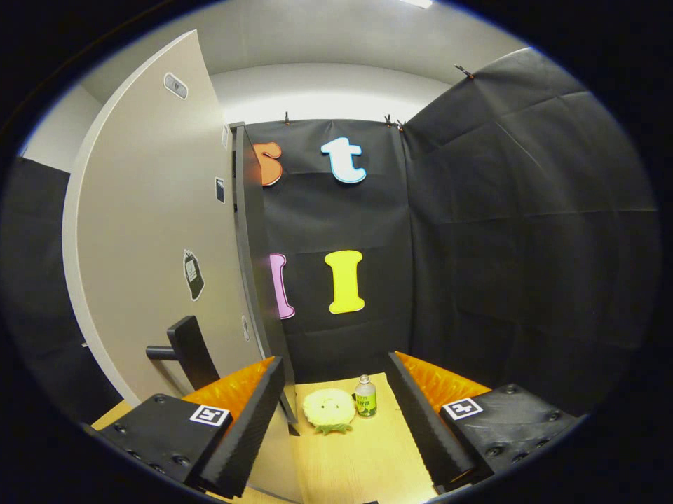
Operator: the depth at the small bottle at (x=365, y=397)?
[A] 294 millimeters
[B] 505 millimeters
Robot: B
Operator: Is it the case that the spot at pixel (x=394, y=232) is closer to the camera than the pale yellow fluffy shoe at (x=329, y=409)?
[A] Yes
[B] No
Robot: B
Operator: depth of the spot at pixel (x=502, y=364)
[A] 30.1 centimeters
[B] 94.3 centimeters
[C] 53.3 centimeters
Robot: C
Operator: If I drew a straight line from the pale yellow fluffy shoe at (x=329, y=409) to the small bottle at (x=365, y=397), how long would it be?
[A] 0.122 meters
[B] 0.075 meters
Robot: A
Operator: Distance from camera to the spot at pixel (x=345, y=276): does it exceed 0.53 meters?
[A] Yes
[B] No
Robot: A
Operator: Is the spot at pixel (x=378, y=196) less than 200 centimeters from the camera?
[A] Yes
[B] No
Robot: A
